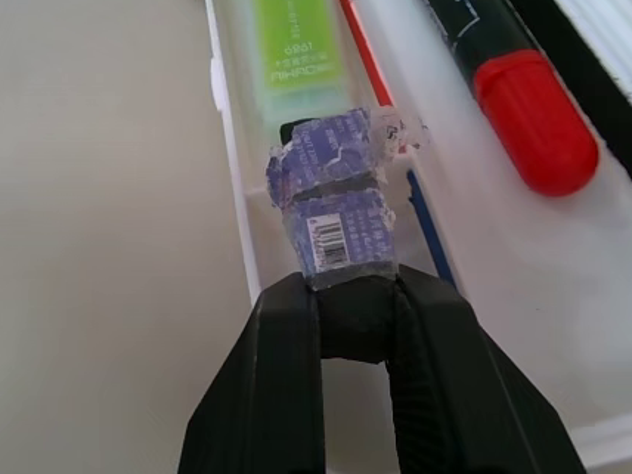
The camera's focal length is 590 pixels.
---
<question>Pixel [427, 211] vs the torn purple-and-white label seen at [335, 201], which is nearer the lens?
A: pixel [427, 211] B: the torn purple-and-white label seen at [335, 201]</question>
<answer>B</answer>
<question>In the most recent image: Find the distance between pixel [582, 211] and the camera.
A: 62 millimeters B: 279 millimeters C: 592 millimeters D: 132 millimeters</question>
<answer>D</answer>
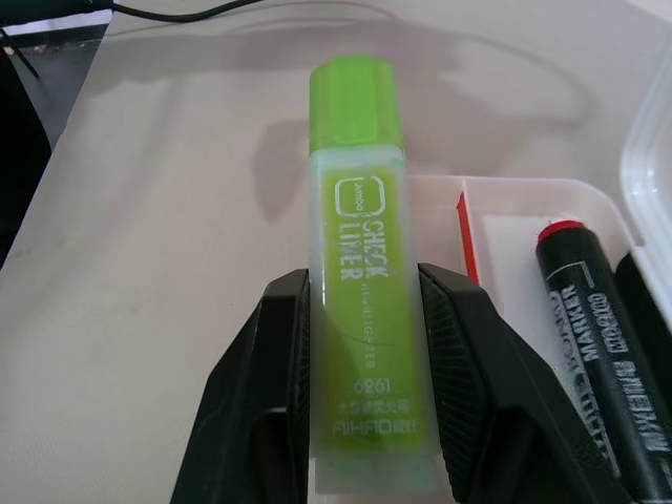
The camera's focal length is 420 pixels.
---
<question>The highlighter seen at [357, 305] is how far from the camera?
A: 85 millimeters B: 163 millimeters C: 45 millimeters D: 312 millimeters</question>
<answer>A</answer>
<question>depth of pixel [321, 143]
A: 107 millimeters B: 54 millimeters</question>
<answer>A</answer>
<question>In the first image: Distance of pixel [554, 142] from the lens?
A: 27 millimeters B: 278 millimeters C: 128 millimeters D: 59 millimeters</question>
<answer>C</answer>
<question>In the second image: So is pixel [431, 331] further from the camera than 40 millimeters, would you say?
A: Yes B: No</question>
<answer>A</answer>
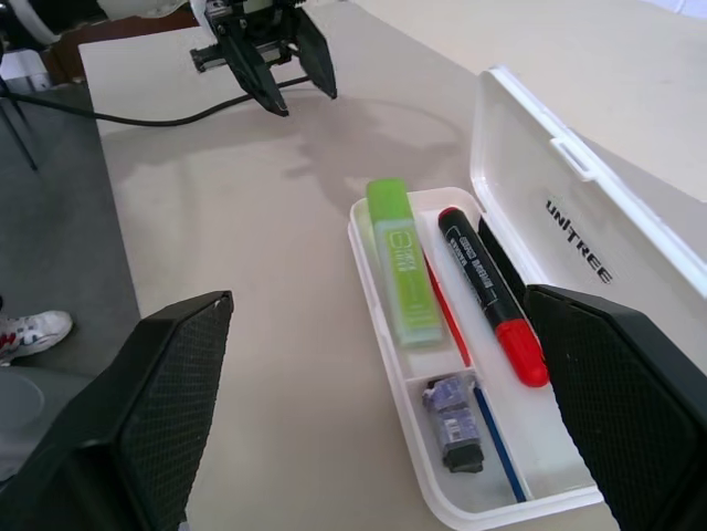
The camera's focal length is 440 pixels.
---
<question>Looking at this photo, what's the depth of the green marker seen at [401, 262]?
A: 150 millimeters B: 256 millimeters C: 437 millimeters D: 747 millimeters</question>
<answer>B</answer>
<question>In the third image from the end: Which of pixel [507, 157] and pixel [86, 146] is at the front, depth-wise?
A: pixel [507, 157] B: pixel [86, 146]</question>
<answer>A</answer>
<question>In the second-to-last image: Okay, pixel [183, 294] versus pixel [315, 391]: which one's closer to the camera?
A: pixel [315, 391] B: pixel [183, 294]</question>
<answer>A</answer>
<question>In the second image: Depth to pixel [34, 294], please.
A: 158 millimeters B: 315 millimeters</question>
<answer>A</answer>
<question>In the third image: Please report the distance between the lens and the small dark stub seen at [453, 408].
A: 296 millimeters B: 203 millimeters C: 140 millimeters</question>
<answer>B</answer>
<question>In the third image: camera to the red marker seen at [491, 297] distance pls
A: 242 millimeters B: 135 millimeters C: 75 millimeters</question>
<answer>A</answer>
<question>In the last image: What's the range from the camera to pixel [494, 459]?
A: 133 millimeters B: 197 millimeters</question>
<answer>B</answer>
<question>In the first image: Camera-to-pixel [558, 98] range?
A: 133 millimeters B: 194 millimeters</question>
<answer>A</answer>
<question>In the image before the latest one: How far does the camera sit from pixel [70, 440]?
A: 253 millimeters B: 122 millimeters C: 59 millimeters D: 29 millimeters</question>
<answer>B</answer>
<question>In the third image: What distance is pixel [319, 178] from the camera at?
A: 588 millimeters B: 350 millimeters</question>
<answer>B</answer>
